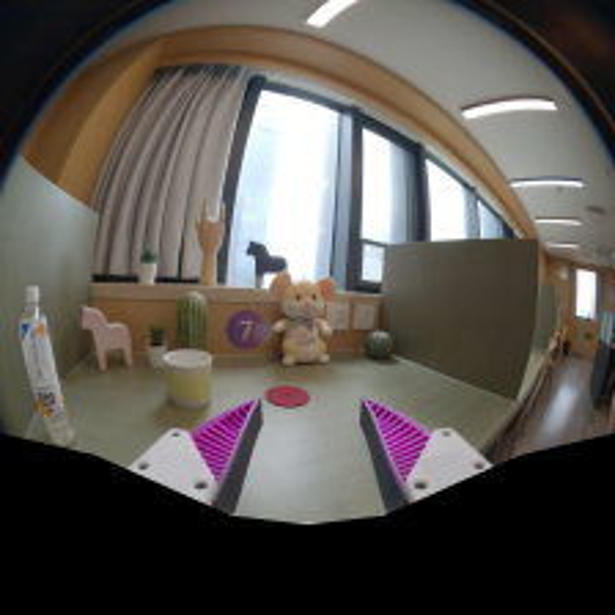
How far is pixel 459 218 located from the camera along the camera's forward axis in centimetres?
210.3

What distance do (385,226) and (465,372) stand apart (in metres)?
1.349

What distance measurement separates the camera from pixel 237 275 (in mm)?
1252

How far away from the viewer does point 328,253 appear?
4.991ft

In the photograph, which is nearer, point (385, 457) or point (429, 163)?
point (385, 457)

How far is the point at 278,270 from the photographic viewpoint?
2.530 feet

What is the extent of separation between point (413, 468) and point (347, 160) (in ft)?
5.525

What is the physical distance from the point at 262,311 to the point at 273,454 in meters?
0.471

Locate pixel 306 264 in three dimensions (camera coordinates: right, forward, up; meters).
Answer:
(-0.014, 1.457, 0.256)

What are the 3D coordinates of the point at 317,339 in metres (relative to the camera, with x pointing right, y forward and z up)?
(0.025, 0.681, -0.092)

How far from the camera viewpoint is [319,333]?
2.303 feet

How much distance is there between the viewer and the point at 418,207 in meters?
1.713

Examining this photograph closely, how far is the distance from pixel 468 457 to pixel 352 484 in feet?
0.738

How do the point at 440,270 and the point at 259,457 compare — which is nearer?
the point at 259,457

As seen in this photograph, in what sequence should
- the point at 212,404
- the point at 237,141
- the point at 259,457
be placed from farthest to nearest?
the point at 237,141 > the point at 212,404 > the point at 259,457

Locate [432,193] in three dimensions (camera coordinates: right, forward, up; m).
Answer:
(1.143, 1.820, 1.044)

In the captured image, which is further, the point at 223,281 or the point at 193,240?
the point at 223,281

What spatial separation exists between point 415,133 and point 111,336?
219.3 cm

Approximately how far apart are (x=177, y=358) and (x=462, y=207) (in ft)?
9.562

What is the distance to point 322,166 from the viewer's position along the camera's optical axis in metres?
1.418

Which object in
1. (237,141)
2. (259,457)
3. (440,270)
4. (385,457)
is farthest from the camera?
(237,141)

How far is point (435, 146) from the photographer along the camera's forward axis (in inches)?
58.24

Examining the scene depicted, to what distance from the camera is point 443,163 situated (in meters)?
1.802
